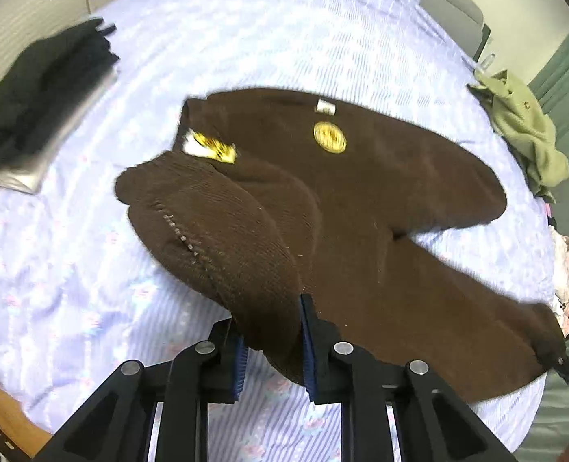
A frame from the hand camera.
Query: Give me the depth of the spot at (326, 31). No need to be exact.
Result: Approximately 0.43 m.
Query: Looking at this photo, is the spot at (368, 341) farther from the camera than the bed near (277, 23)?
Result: No.
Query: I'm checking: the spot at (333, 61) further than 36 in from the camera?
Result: No.
